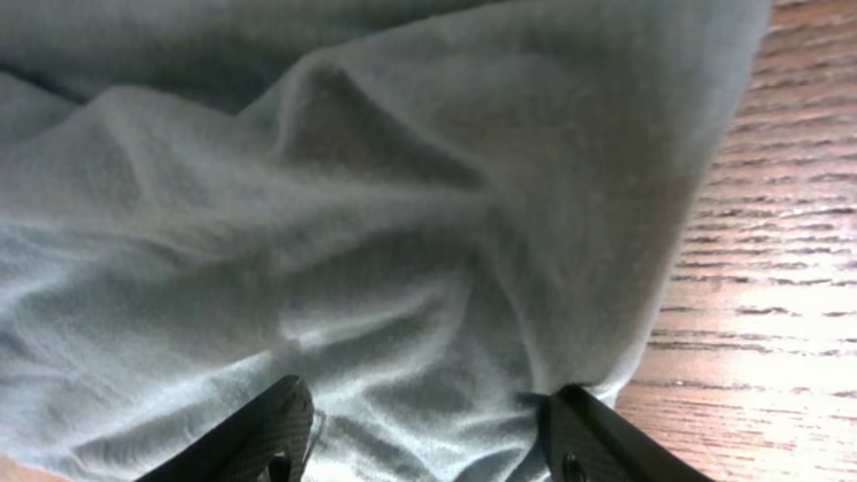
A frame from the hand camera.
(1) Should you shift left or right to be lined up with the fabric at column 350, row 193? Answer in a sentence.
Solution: From the hand's current position, the fabric is to the left.
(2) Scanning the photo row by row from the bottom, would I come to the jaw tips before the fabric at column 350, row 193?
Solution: Yes.
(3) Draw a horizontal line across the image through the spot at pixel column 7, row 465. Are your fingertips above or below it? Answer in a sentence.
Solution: In the image, the fingertips are above the spot at pixel column 7, row 465.
